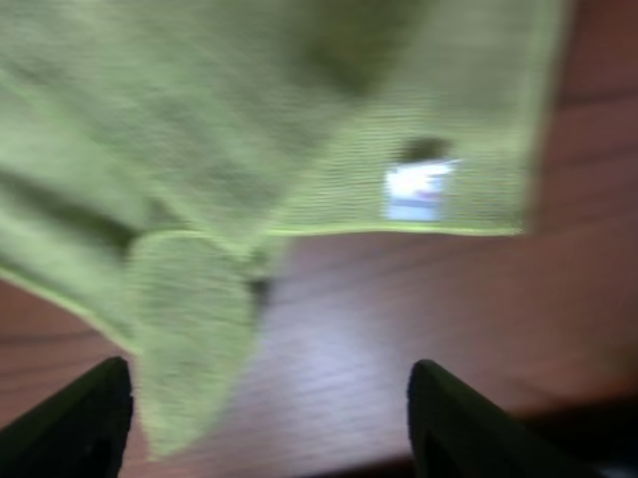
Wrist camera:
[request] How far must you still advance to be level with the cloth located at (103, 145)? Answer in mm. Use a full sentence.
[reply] The axial distance from the jaws to the cloth located at (103, 145) is 142 millimetres.
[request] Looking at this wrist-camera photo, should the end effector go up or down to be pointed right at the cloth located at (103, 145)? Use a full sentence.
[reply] In the camera picture, the jaws need to travel toward the cloth located at (103, 145) by going up.
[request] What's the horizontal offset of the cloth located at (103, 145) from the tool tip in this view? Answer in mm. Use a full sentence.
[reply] For the fingers to line up with the cloth located at (103, 145), the hand should shift 82 millimetres to the left.
